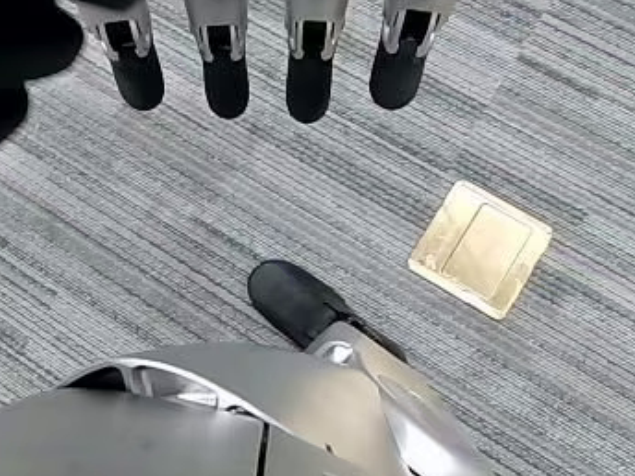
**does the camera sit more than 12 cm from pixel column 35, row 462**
Nope.

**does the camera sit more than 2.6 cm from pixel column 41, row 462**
Yep.

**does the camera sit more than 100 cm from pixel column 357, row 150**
Nope.

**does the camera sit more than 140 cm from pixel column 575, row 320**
Nope.

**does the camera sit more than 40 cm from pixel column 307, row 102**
Nope.

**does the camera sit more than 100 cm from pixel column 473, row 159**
Nope.

